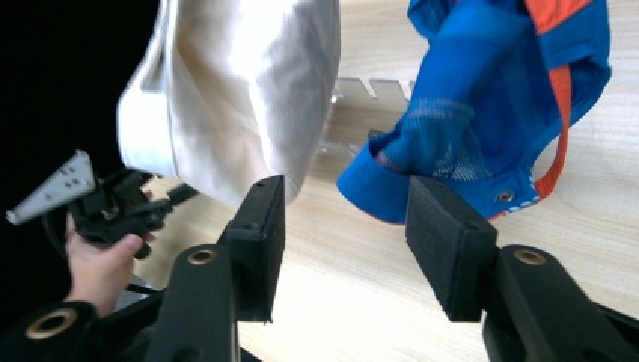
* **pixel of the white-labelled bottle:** can't see any white-labelled bottle
* **range to the point at (493, 177) (metres):** 0.203
* **more distant of the point at (190, 59) / the point at (493, 278):** point at (190, 59)
* **cream cap visible:** yes
